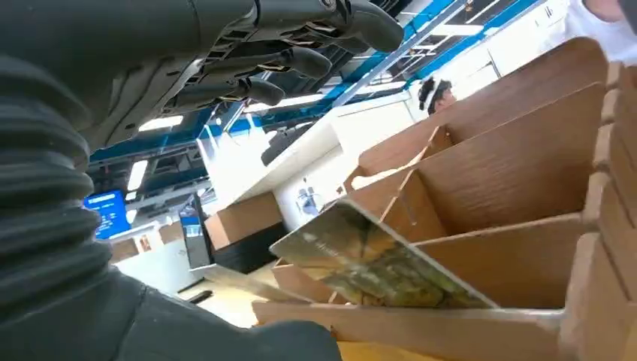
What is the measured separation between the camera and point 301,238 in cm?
10.9

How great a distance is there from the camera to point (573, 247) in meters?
0.098

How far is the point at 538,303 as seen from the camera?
113mm

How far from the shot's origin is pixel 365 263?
10.5 cm

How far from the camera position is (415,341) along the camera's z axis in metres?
0.114

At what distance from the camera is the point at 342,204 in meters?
0.086

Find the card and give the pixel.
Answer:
(376, 259)

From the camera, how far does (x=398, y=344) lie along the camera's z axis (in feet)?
0.399
